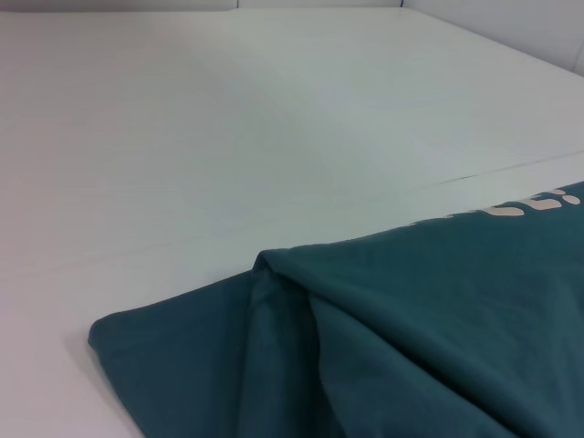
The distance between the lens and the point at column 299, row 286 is 0.312 meters.
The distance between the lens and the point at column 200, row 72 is 0.665 meters.
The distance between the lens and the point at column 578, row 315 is 0.343 meters.
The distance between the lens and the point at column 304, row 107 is 0.617 meters.
